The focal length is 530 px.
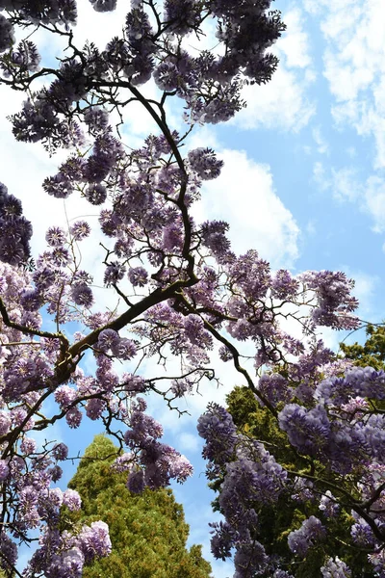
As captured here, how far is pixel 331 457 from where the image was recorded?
3.38 metres

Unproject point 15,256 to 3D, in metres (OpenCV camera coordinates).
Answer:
(-1.49, -0.27, 4.48)

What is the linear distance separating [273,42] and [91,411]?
4.79 meters

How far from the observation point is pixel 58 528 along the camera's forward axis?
19.5 ft

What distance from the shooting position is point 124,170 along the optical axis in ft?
18.0

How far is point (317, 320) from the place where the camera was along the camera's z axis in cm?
625

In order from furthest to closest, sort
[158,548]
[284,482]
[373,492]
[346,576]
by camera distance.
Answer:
[158,548] → [346,576] → [284,482] → [373,492]

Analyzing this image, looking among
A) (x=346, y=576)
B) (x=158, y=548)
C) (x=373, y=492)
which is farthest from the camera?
(x=158, y=548)

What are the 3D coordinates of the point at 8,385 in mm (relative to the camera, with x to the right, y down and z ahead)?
(-1987, 1043, 5723)

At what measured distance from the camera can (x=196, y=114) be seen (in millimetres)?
4906

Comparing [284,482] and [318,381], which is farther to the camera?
[318,381]

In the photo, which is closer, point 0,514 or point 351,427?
point 351,427

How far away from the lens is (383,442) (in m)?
3.32

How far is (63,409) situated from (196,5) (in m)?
4.70

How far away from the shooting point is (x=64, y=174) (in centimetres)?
545

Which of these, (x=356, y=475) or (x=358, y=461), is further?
(x=356, y=475)

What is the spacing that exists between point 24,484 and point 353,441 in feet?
14.1

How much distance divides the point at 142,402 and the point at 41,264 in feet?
6.74

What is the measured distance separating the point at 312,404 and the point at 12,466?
3.52m

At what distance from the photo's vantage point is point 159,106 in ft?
15.5

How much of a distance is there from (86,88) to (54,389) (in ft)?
10.6

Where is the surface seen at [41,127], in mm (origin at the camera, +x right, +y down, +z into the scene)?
(-1298, -1389, 4574)

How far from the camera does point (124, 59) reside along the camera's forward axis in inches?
179
